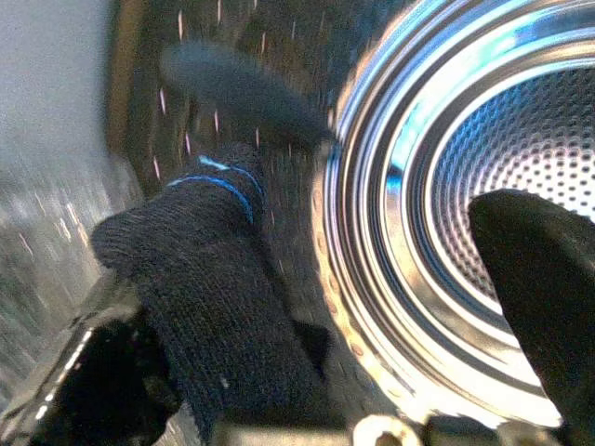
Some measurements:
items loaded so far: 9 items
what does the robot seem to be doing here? handling laundry at a washing machine
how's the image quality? grainy and blurry, with bright glare
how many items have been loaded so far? 9 items
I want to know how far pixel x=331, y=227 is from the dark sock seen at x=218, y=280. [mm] 477 mm
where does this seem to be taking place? it's right by the open round metal drum of a washer or dryer.
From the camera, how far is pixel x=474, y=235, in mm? 96 mm
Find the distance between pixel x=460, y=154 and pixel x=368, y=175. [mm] 126 mm
